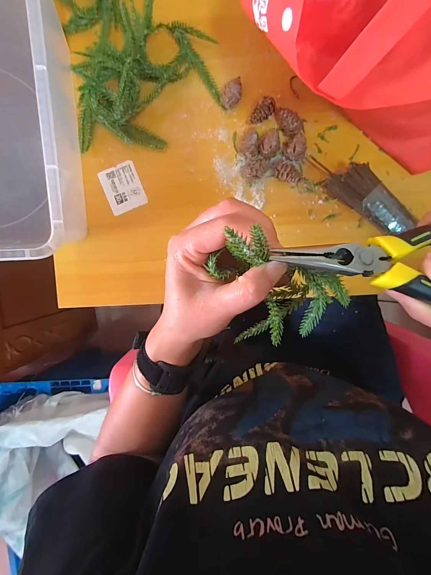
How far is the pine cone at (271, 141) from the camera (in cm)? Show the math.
Edge pixels: (270, 129), (270, 159)
True span ≈ 3.6 cm
Span in the image = 159 − 129 = 30 px
Focal length ≈ 270 px
Depth = focal length × true span / span in the image = 270 × 3.6 / 30 = 32.4 cm
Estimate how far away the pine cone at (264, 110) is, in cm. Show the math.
Edge pixels: (249, 123), (274, 99)
True span ≈ 4.1 cm
Span in the image = √((274 − 249)² + (123 − 99)²) = 35 px
Depth = focal length × true span / span in the image = 270 × 4.1 / 35 = 31.6 cm
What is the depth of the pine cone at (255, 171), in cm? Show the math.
Edge pixels: (240, 169), (269, 169)
True span ≈ 3.5 cm
Span in the image = 269 − 240 = 29 px
Depth = focal length × true span / span in the image = 270 × 3.5 / 29 = 32.6 cm
